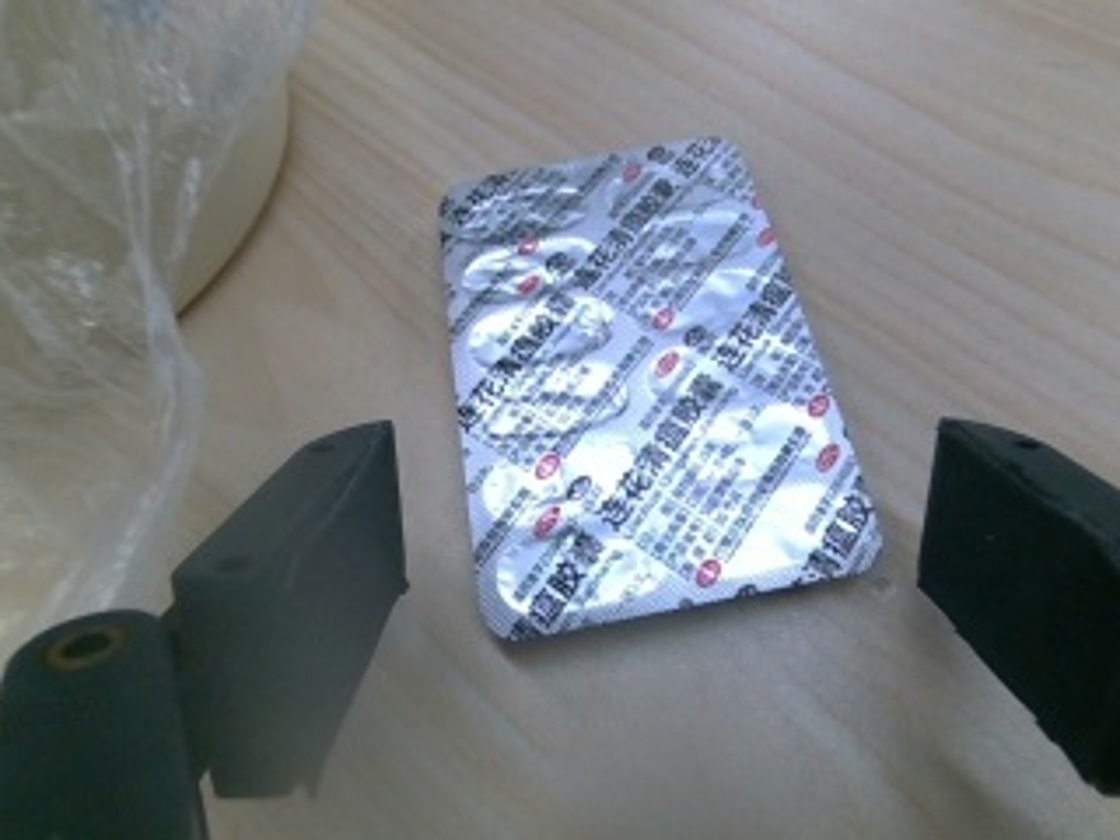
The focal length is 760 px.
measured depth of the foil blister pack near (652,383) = 11.9 cm
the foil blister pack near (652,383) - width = 5.8 cm
